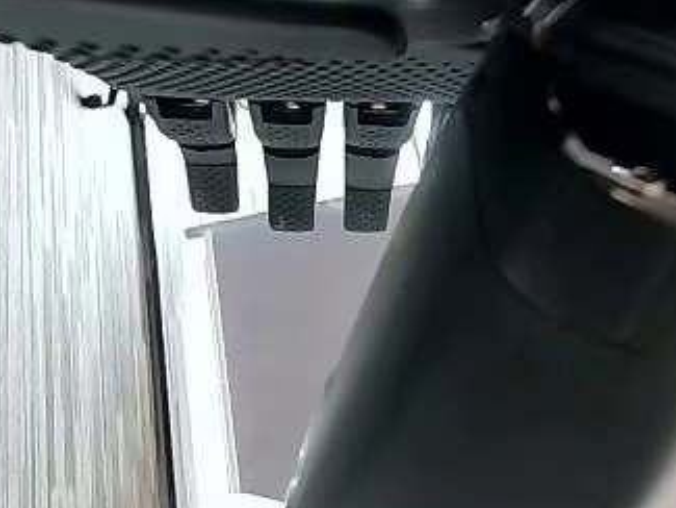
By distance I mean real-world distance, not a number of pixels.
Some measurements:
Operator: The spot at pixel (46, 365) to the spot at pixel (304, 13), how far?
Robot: Around 54.4 inches.
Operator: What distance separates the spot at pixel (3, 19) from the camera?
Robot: Around 2.4 inches.
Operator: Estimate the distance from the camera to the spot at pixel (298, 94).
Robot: Around 3.9 inches.
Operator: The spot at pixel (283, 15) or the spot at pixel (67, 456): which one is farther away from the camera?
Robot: The spot at pixel (67, 456).
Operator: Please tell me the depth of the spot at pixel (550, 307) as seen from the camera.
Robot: Around 2.5 inches.
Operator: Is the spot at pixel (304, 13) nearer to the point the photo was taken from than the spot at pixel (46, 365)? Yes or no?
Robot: Yes.
